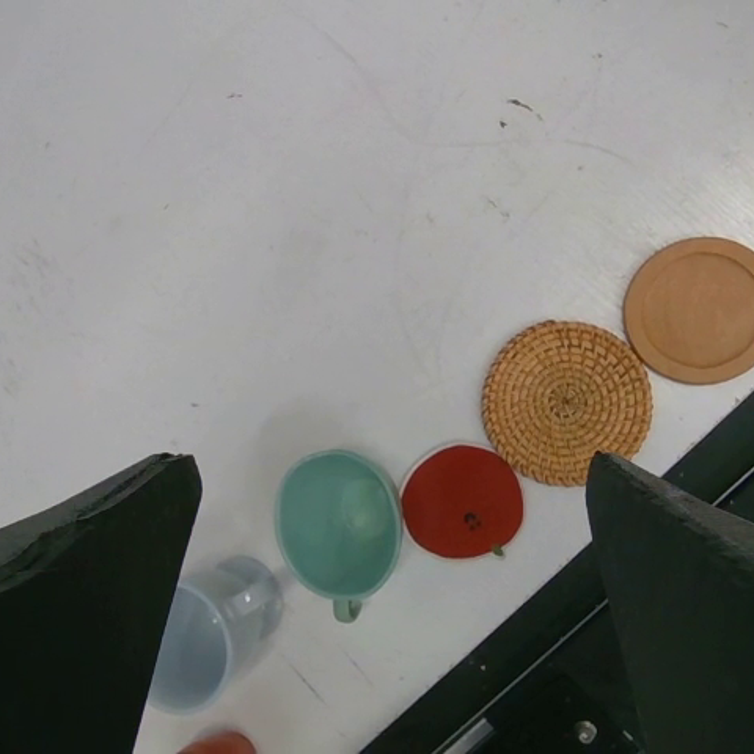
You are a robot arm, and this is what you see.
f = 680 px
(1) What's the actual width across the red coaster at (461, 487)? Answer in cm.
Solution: 8.2 cm, roughly.
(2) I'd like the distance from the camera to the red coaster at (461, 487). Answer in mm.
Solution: 469 mm.
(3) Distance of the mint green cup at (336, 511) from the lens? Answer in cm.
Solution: Depth: 48.5 cm.
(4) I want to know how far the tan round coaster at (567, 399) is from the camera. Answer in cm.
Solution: It's about 44.2 cm away.
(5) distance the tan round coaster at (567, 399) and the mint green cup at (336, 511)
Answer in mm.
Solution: Close to 178 mm.
